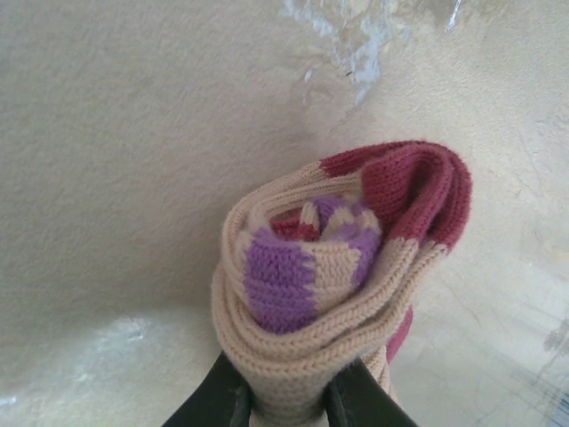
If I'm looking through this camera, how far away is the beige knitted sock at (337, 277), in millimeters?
64 mm
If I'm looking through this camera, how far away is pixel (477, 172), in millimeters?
163 mm
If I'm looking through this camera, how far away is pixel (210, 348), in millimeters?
111 mm
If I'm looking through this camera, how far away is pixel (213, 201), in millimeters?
95 mm
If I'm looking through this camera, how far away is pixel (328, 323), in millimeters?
62 mm
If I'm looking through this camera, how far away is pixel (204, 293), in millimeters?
103 mm
